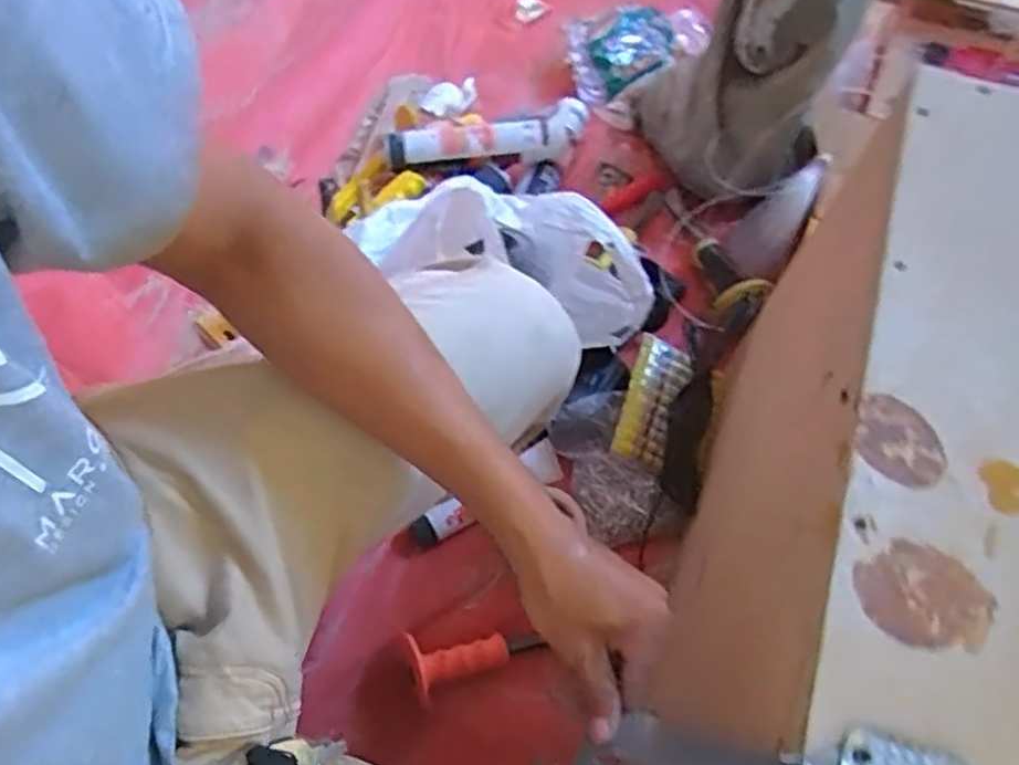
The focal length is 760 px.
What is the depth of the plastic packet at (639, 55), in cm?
106.1
